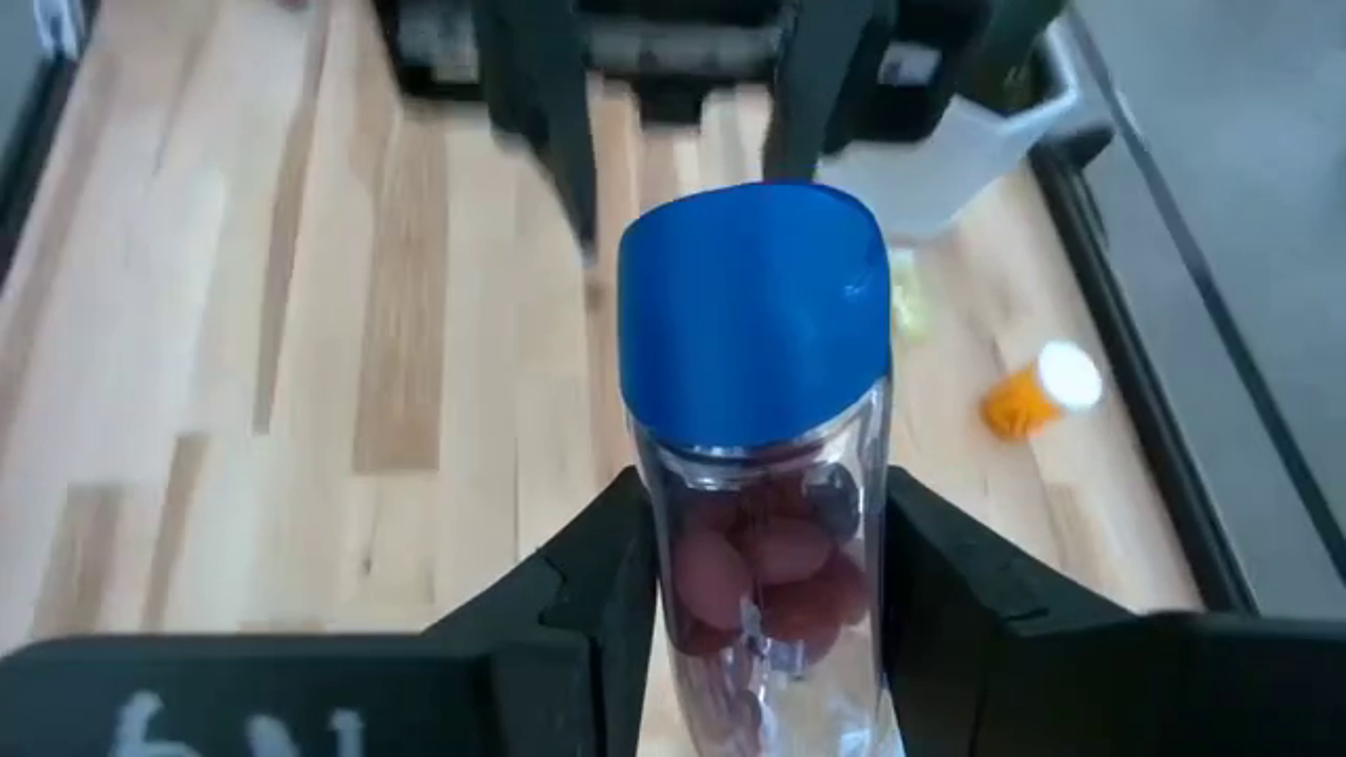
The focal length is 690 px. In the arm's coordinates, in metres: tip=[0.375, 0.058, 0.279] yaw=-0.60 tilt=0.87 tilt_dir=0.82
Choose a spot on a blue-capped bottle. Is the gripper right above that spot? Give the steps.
Blue-capped bottle: pixel (760, 421)
Where the gripper would land: (750, 498)
Gap right in the image: about -0.007 m
Gap up in the image: about -0.001 m
Image right, in the arm's axes = (cos(yaw), sin(yaw)) = (cos(-0.60), sin(-0.60)) = (0.825, -0.565)
Image up, in the arm's axes = (-sin(yaw), cos(yaw)) = (0.565, 0.825)
Move = gap right * image right + gap up * image up = -0.007 * (0.825, -0.565) + (-0.001) * (0.565, 0.825) = (-0.006, 0.003) m
Target = tip + move = (0.375, 0.058) + (-0.006, 0.003) = (0.369, 0.061) m
Length of the move = sqrt((-0.006)^2 + 0.003^2) = 0.007 m
Lined up (within 0.02 m)? 0.007 < 0.02, so yes
